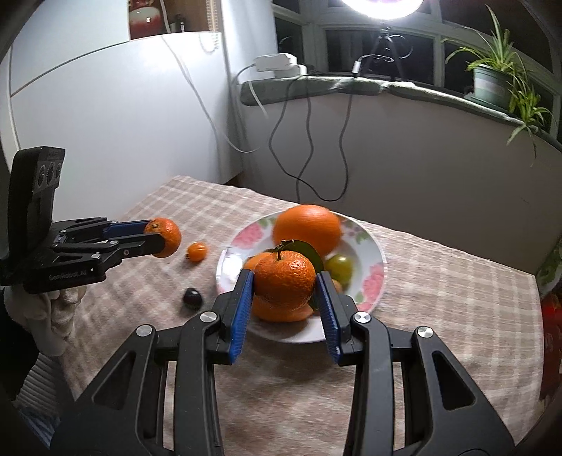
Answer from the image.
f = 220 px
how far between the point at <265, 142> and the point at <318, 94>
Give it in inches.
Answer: 9.3 inches
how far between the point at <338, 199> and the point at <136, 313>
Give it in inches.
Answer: 23.0 inches
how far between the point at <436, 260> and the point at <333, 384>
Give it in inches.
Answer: 8.0 inches
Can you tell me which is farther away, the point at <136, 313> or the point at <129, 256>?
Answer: The point at <136, 313>
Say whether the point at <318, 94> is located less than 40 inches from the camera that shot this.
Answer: Yes
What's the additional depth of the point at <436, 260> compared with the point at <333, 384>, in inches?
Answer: 3.4 inches
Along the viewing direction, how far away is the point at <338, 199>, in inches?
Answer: 25.1 inches
